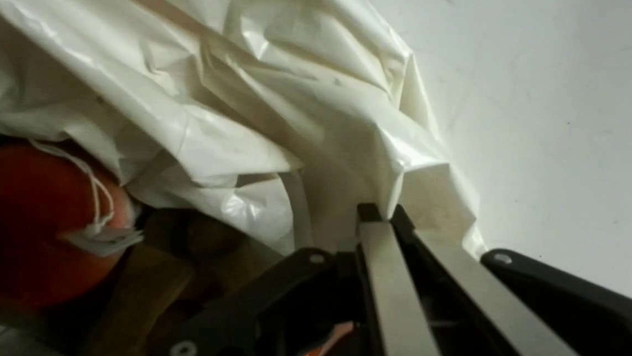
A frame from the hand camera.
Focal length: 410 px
Quick one: depth of the white bag located at (327, 122)?
0.14 m
nearer the camera? the spot at (343, 342) or the spot at (187, 102)
The spot at (343, 342)
For my depth test, please say which of the spot at (622, 159) and the spot at (215, 1) is the farther object.
The spot at (622, 159)
How far is the spot at (74, 294) beyond the spot at (159, 82) as seen from the camera?
0.03 m
What is the depth value of the spot at (13, 135)?
0.14 m
